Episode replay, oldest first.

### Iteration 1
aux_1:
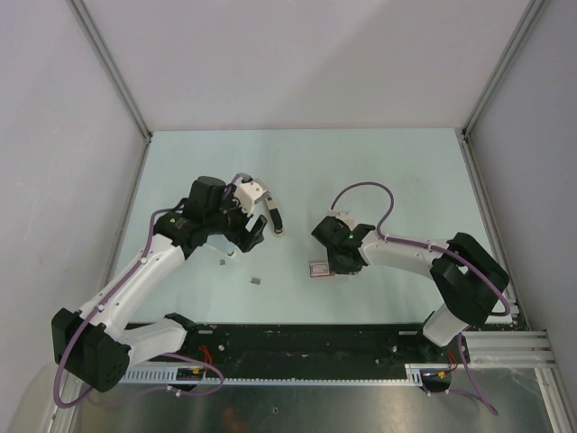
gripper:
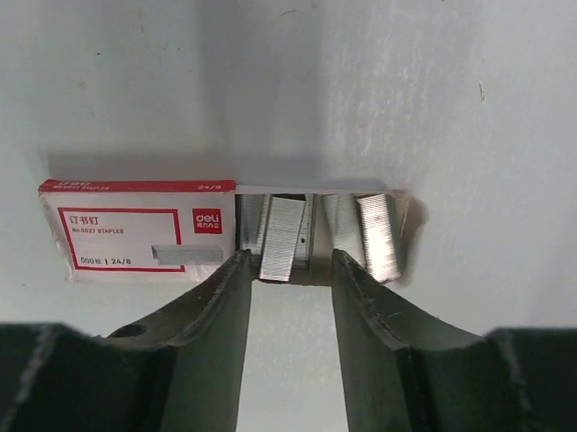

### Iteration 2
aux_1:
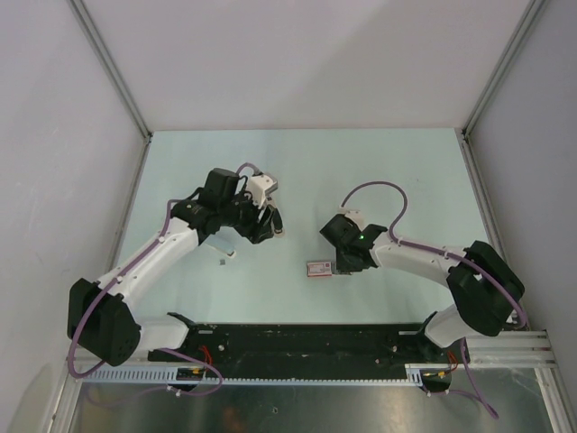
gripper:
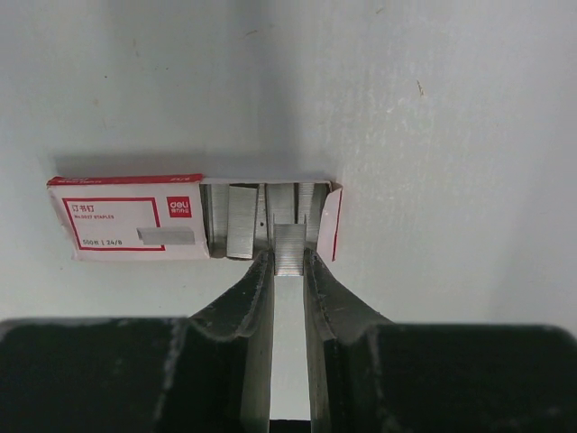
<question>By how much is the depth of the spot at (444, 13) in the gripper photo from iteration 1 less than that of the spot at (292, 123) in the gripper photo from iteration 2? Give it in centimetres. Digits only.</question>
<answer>2.6</answer>
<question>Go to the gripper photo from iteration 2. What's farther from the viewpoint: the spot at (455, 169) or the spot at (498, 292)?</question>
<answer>spot at (498, 292)</answer>
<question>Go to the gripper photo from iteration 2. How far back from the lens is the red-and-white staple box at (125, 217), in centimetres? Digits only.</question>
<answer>15.1</answer>
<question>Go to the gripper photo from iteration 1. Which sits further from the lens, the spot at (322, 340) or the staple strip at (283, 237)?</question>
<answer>spot at (322, 340)</answer>
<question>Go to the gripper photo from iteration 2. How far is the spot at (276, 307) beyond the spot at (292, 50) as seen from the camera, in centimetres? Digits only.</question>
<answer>5.4</answer>
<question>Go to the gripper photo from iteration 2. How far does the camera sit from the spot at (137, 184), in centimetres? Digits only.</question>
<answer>14.5</answer>
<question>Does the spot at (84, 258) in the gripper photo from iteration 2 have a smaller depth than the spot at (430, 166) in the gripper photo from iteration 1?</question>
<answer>No.</answer>
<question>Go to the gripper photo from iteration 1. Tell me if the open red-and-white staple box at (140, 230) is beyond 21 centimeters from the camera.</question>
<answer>No.</answer>
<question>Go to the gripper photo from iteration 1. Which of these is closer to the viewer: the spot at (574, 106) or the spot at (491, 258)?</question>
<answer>spot at (574, 106)</answer>
